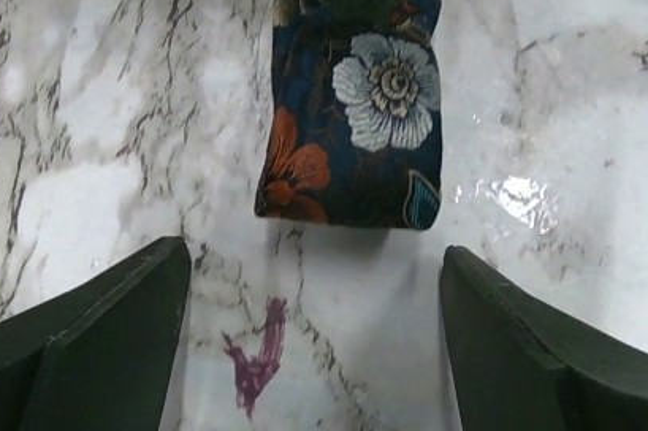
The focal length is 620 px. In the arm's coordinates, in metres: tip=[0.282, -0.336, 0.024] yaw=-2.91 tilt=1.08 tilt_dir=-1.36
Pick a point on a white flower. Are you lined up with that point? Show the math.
White flower: at (385, 83)
Where the gripper would land, going straight down: (309, 264)
Error right in the picture ≈ 0.016 m
Error up in the picture ≈ 0.032 m
Picture right, in the arm's axes = (cos(yaw), sin(yaw)) = (cos(-2.91), sin(-2.91)) = (-0.973, -0.230)
Picture up, in the arm's axes = (-sin(yaw), cos(yaw)) = (0.230, -0.973)
Move = error right × picture right + error up × picture up = 0.016 × (-0.973, -0.230) + 0.032 × (0.230, -0.973) = (-0.008, -0.035) m
Target = tip + move = (0.282, -0.336) + (-0.008, -0.035) = (0.274, -0.371) m
Distance to move = √((-0.008)² + (-0.035)²) = 0.036 m
Lined up (within 0.02 m)? 0.036 ≥ 0.02, so no
